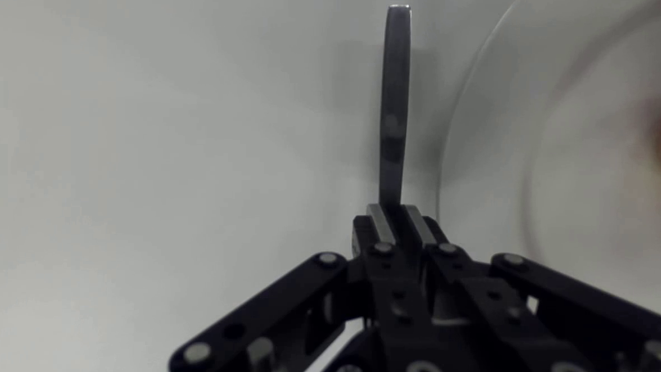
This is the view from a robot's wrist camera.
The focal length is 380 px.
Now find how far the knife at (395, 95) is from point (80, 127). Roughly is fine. approx. 16cm
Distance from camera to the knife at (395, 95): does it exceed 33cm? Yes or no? no
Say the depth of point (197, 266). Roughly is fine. approx. 21cm
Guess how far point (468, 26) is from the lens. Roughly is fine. approx. 18cm
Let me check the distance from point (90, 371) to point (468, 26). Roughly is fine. approx. 28cm
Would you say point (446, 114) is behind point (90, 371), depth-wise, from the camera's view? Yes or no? no
